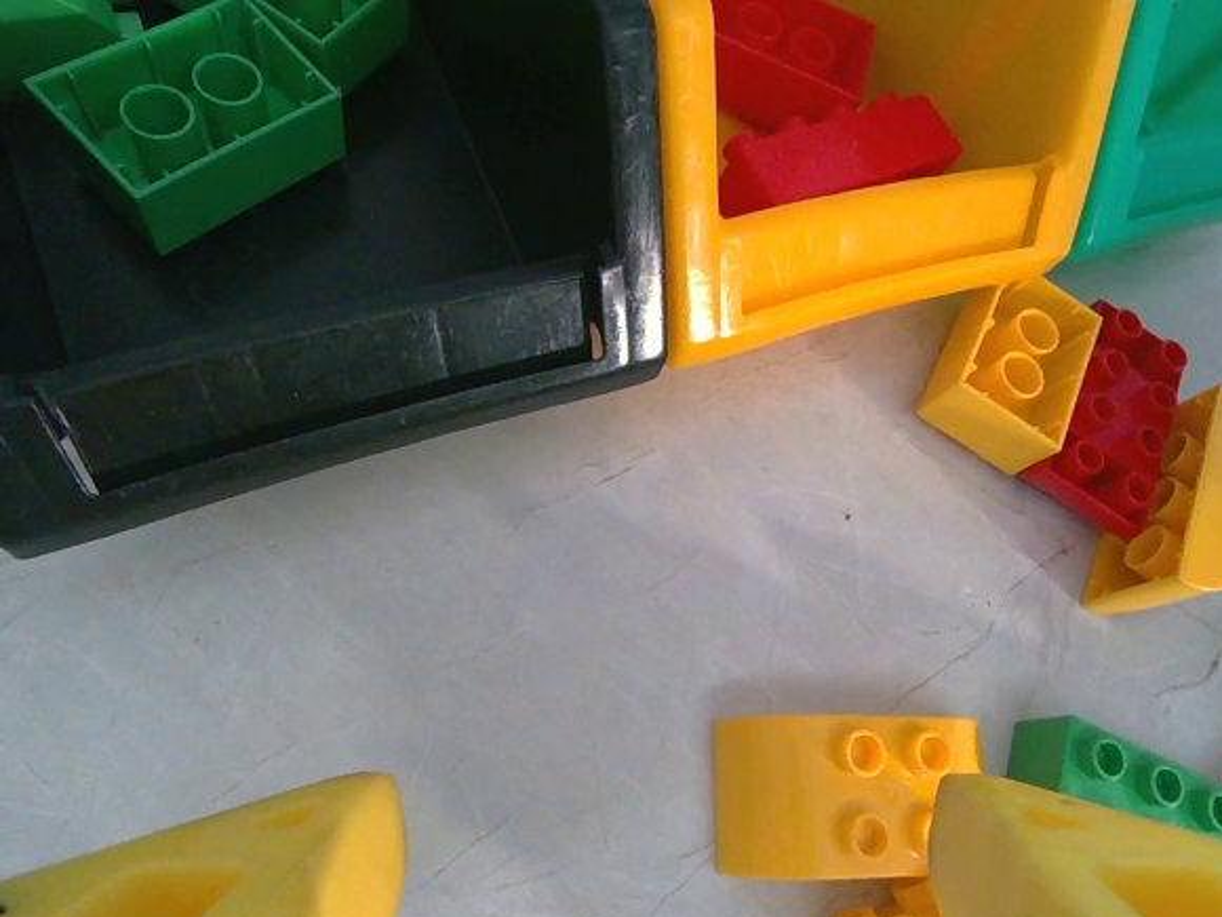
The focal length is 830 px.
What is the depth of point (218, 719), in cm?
15.5
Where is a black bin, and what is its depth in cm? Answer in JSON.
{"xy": [475, 194], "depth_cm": 20.4}
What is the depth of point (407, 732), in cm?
16.4
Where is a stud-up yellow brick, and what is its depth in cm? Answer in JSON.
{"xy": [826, 795], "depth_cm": 16.4}
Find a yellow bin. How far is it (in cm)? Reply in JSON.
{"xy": [1018, 72], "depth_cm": 20.2}
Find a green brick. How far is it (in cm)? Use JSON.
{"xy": [1075, 757], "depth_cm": 18.5}
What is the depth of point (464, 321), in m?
0.15
